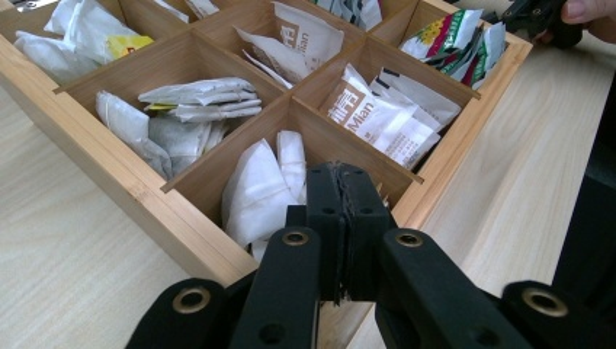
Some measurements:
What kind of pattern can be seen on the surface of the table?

Wood grain

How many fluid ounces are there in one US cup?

8 fluid ounces

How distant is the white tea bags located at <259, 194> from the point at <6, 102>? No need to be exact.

22 centimetres

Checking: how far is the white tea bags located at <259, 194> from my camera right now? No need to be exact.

13 centimetres

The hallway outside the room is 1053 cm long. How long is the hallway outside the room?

1053 cm

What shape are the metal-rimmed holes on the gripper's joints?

Round

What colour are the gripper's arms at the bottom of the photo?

The gripper's arms are black.

